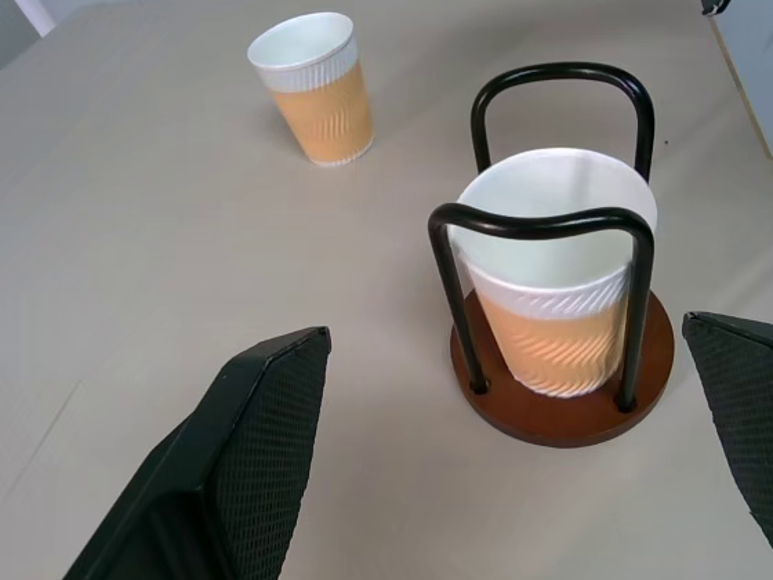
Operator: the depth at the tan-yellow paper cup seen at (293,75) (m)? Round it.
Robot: It's roughly 0.33 m from the lens.
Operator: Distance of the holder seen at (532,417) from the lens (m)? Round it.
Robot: 0.24 m from the camera.
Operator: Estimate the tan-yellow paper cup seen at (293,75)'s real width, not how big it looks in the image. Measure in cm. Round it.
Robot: I'd estimate 6 cm.
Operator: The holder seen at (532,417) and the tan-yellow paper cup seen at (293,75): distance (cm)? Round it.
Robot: Close to 24 cm.
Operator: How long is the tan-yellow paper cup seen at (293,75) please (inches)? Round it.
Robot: Probably 4 in.
